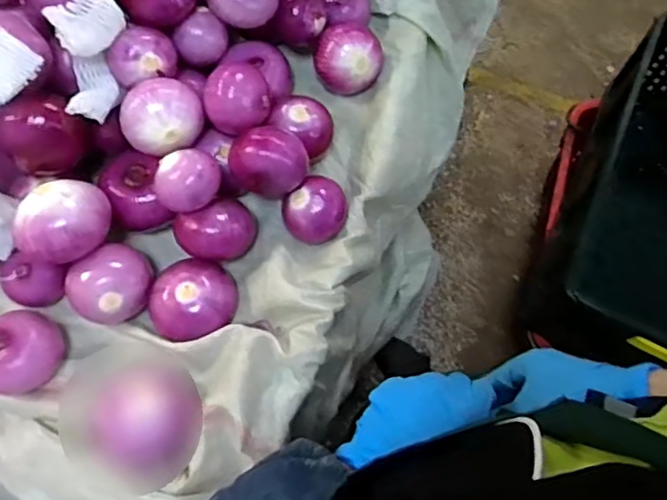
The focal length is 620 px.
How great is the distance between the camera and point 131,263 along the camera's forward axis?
703mm

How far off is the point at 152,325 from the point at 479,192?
4.058 ft

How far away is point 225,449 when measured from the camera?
2.203 feet

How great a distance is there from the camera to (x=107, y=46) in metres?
0.662

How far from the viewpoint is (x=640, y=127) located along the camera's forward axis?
1453mm

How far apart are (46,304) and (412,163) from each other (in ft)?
1.540

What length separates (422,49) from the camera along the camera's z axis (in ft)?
2.638

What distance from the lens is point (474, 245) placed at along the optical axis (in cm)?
170.8

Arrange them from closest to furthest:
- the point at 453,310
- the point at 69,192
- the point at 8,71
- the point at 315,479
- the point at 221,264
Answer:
the point at 315,479, the point at 8,71, the point at 69,192, the point at 221,264, the point at 453,310

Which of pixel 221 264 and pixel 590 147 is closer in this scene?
pixel 221 264

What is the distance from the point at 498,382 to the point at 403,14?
1.664 feet

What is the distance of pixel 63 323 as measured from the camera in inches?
29.41

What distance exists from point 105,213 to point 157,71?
0.550 feet

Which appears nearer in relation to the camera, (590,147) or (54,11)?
(54,11)

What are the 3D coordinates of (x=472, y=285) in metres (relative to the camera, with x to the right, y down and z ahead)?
(0.376, 0.093, 1.678)

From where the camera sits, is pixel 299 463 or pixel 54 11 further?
pixel 54 11

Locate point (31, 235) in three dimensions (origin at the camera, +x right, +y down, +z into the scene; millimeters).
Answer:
(-304, -16, 645)

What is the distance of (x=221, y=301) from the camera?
0.707 meters

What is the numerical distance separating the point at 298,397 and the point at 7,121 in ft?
1.387

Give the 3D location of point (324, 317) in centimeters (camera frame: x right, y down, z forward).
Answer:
(-0.9, 7.2, 69.0)

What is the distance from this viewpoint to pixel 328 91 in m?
0.823

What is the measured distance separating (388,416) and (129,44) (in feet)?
1.601

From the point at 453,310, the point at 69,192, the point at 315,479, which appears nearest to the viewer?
the point at 315,479
